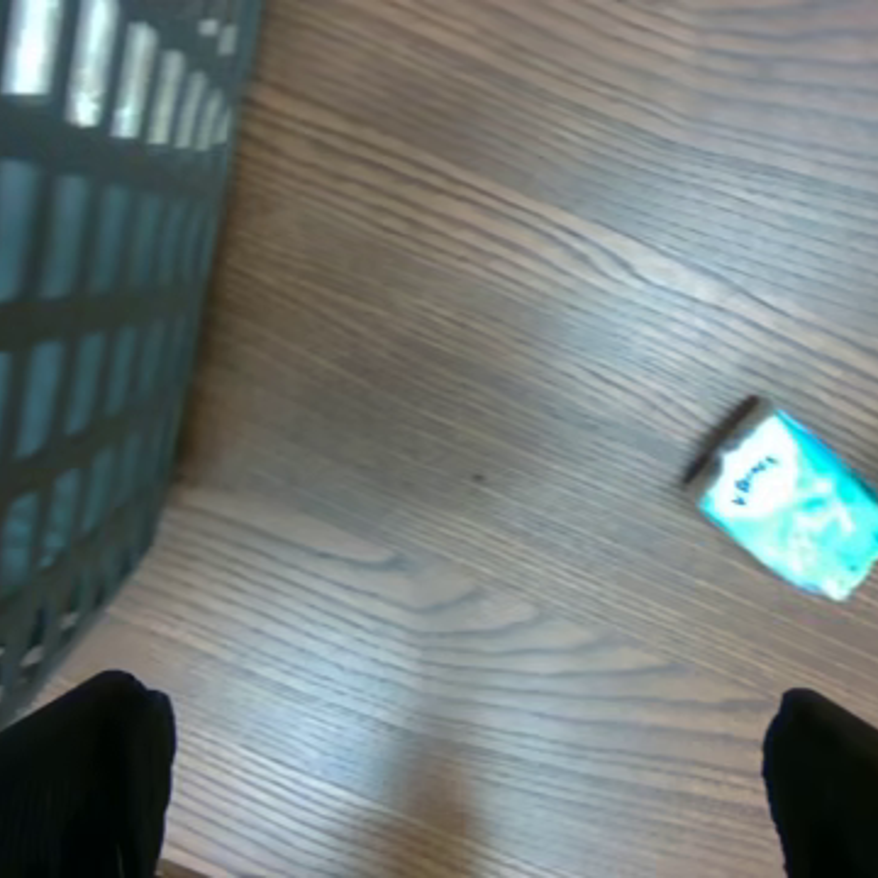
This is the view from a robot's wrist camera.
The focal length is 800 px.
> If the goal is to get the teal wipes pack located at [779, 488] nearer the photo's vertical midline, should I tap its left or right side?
right
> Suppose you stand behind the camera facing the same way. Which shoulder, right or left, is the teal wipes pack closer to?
right
